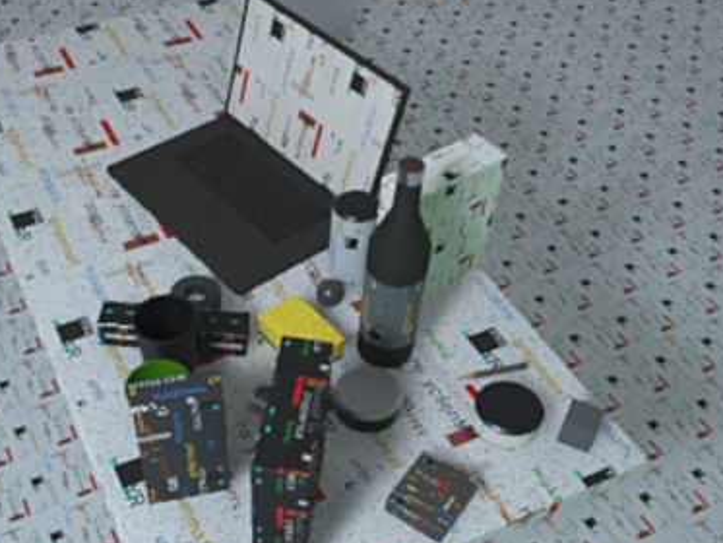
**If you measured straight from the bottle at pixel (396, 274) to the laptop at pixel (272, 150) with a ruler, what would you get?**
0.50 m

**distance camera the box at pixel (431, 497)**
1.03 m

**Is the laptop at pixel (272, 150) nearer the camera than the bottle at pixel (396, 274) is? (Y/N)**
N

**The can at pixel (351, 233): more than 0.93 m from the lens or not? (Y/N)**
Y

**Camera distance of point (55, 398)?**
2.20 m

